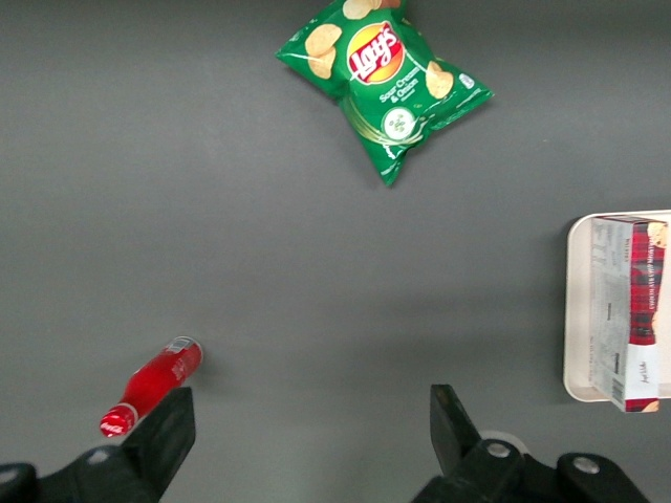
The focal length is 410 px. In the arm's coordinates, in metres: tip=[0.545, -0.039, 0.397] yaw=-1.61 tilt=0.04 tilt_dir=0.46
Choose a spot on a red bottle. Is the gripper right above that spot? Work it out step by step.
Red bottle: pixel (152, 386)
Going straight down, the gripper lands at: (334, 258)
Error right in the image ≈ -0.199 m
Error up in the image ≈ -0.125 m
Image right, in the arm's axes = (cos(yaw), sin(yaw)) = (cos(-1.61), sin(-1.61)) = (-0.039, -0.999)
Image up, in the arm's axes = (-sin(yaw), cos(yaw)) = (0.999, -0.039)
Move = error right × image right + error up × image up = -0.199 × (-0.039, -0.999) + (-0.125) × (0.999, -0.039) = (-0.117, 0.204) m
Target = tip + move = (0.545, -0.039) + (-0.117, 0.204) = (0.428, 0.165) m
Length of the move = √((-0.117)² + 0.204²) = 0.235 m
Lined up (within 0.02 m)? 0.235 ≥ 0.02, so no
